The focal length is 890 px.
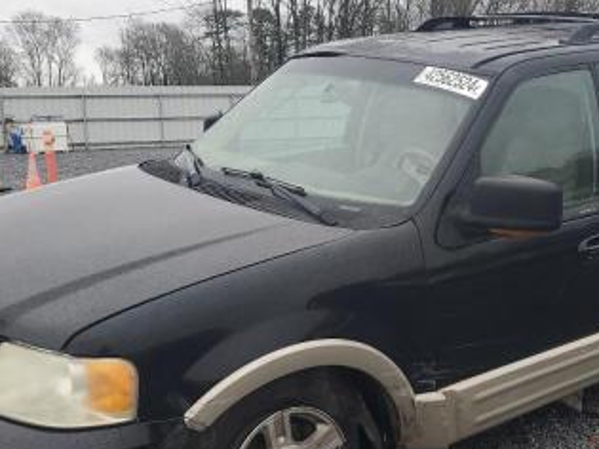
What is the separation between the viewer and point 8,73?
237 ft

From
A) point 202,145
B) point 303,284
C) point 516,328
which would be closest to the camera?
point 303,284

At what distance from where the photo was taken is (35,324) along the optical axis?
2.66m

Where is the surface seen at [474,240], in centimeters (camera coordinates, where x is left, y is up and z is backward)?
(-66, -6, -330)

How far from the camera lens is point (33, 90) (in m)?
28.6

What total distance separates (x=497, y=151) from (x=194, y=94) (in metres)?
27.0

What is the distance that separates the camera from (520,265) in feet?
11.3

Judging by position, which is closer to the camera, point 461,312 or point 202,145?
point 461,312

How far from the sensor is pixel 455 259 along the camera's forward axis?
3.26 m

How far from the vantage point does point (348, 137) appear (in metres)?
3.76

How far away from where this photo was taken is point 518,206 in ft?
10.1

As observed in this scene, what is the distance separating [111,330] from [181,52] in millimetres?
64078

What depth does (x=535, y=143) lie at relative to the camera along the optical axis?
11.8 ft

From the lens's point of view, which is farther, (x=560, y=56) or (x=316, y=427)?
(x=560, y=56)

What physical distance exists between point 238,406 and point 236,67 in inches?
2216

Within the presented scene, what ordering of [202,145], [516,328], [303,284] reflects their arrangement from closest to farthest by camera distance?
[303,284]
[516,328]
[202,145]

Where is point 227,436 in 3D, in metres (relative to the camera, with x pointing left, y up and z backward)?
(0.23, -0.68, -2.81)

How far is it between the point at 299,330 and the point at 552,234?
4.08 ft

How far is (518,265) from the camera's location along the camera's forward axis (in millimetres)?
3433

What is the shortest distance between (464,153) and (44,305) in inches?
63.5

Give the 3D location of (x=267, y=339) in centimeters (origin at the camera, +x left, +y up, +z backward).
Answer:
(10, -37, -282)

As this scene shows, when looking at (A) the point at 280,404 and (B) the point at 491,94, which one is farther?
(B) the point at 491,94

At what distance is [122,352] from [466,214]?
1.36 meters
